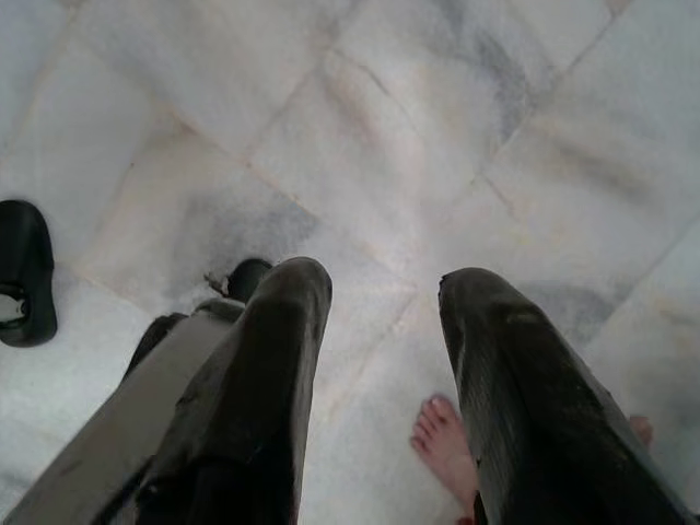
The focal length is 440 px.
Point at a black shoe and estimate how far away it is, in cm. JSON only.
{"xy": [21, 273], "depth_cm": 55.8}
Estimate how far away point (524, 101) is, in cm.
67.4
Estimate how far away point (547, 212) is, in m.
0.704
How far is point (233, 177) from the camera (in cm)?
62.7
